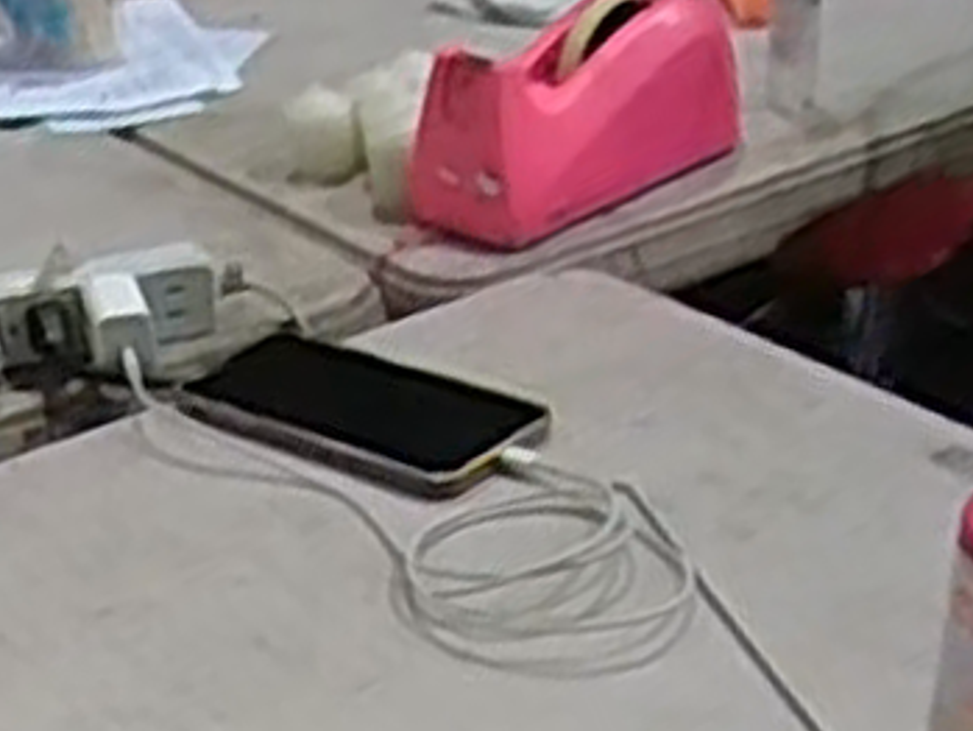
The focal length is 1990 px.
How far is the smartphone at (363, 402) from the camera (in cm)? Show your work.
Edge pixels: (176, 393), (550, 423)
Real size parallel to the image plane ≈ 16.2 cm
Size in the image = √((550 - 176)² + (423 - 393)²) = 375 px
Distance = focal length · real size / size in the image = 1990 · 16.2 / 375 = 86.0 cm
